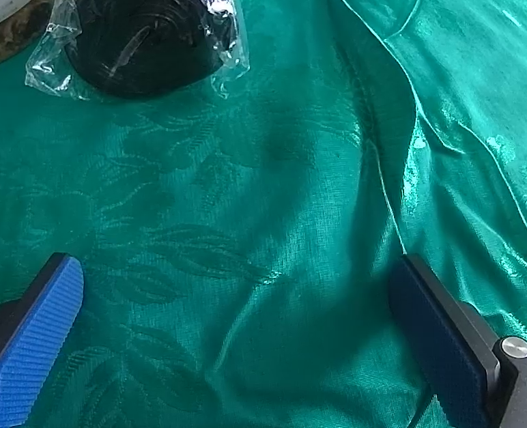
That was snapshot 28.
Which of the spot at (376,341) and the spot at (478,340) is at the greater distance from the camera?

The spot at (376,341)

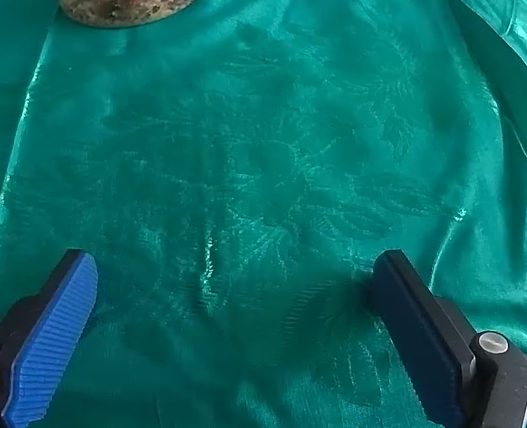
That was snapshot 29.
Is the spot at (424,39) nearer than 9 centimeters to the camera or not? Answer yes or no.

No

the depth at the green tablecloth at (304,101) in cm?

15.6 centimeters

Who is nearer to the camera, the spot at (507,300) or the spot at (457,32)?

The spot at (507,300)

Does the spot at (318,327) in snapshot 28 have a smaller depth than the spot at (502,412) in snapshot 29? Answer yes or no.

No

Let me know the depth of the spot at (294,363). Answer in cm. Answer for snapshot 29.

11.1 centimeters

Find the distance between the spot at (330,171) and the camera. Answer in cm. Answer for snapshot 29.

14.1 centimeters

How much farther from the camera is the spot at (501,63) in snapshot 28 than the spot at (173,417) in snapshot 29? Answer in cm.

6.7 centimeters

